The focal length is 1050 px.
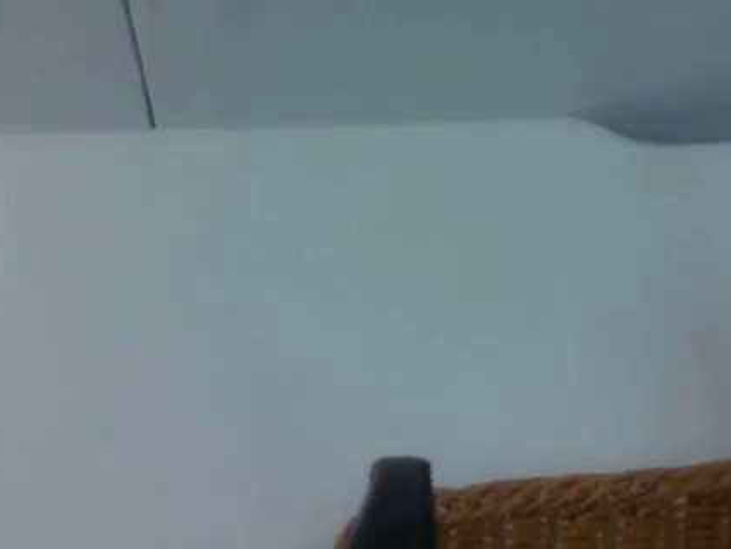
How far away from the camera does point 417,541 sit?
0.096 metres

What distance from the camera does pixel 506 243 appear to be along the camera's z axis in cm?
59.7

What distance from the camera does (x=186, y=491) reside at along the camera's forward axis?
1.628 feet

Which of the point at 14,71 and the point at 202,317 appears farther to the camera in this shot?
the point at 14,71

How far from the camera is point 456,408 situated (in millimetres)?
525

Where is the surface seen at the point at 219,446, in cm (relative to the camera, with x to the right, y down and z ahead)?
(-7.0, 8.3, 51.2)

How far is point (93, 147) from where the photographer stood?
65.3 centimetres

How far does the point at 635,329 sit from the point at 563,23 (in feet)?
0.608

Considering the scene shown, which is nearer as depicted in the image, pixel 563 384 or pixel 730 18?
pixel 563 384

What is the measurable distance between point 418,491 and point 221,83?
0.551m

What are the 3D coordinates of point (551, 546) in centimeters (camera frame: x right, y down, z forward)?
(7.5, 11.0, 43.1)

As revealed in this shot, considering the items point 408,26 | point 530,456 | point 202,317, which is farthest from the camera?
point 408,26

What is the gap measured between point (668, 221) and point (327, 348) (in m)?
0.214

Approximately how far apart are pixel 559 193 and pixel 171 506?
0.946 feet

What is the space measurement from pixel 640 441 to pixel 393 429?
0.119 meters

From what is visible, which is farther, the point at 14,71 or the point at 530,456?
the point at 14,71

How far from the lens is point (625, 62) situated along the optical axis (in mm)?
636

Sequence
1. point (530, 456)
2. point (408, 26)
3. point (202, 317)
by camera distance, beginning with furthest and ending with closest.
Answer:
1. point (408, 26)
2. point (202, 317)
3. point (530, 456)

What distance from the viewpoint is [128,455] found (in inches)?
20.03

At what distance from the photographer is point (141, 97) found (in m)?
0.639

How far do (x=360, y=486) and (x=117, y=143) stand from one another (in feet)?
0.927

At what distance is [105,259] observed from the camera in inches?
23.28

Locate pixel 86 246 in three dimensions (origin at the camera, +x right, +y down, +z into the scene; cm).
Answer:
(-15.7, -1.6, 59.7)
